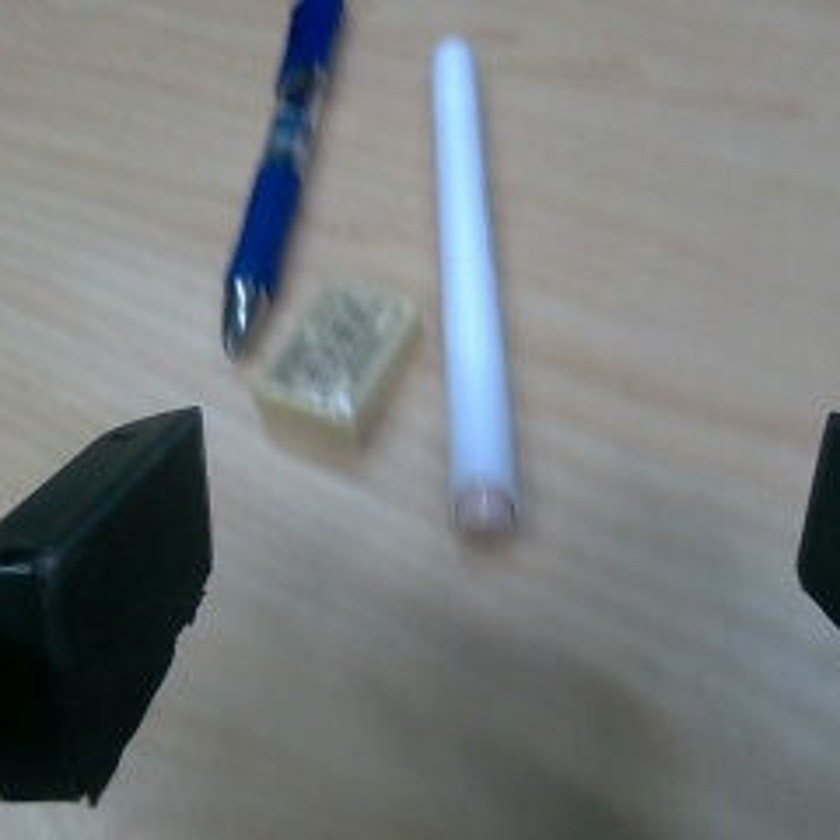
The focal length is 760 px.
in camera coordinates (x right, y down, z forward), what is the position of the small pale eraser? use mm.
-18, -13, 154
